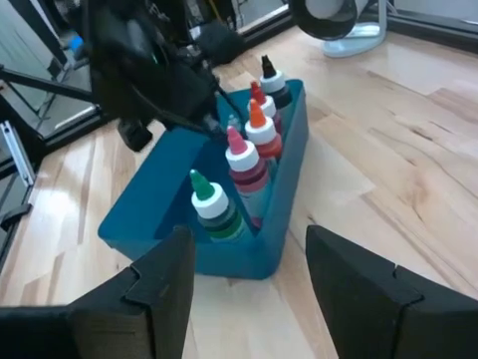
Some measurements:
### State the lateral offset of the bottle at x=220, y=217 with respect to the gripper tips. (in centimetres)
1.1 centimeters left

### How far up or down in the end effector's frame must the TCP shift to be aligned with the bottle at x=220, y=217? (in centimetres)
6.3 centimeters down

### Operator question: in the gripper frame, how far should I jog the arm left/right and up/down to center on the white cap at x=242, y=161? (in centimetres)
0.7 centimeters right / 2.3 centimeters down

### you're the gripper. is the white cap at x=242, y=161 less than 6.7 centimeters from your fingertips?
no

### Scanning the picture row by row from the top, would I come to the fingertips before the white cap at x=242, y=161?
no

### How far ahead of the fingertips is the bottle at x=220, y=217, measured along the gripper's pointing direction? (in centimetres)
13.9 centimeters

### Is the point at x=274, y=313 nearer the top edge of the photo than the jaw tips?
no

